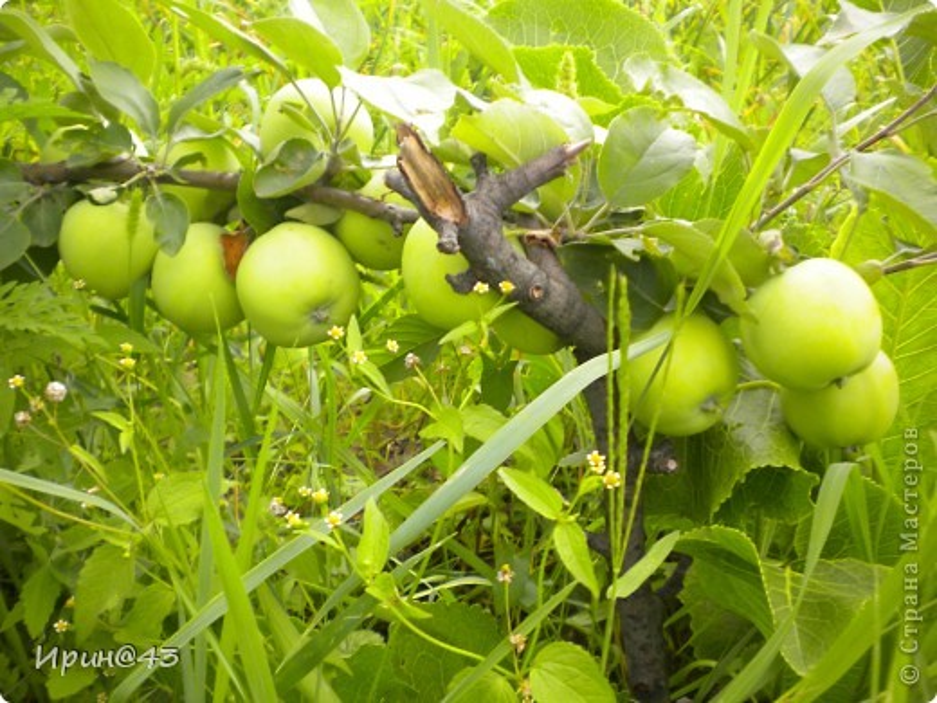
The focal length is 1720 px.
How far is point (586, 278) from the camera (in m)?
0.857
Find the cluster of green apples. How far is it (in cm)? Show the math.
Location: (283, 255)
Edges: (63, 222), (557, 341)
Span in pixels = √((557 - 63)² + (341 - 222)²) = 508 px
Real span ≈ 26.1 cm
Depth = focal length × real span / span in pixels = 1720 × 26.1 / 508 = 88.4 cm
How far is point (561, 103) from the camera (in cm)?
81.8
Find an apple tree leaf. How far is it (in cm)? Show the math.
Location: (642, 157)
Edges: (606, 199), (671, 127)
Span in pixels = √((671 - 606)² + (199 - 127)²) = 97 px
Real span ≈ 4.6 cm
Depth = focal length × real span / span in pixels = 1720 × 4.6 / 97 = 81.6 cm
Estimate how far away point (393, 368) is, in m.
0.982
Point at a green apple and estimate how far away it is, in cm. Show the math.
Location: (813, 325)
Edges: (745, 350), (874, 300)
Span in pixels = √((874 - 745)² + (350 - 300)²) = 138 px
Real span ≈ 6.4 cm
Depth = focal length × real span / span in pixels = 1720 × 6.4 / 138 = 79.8 cm
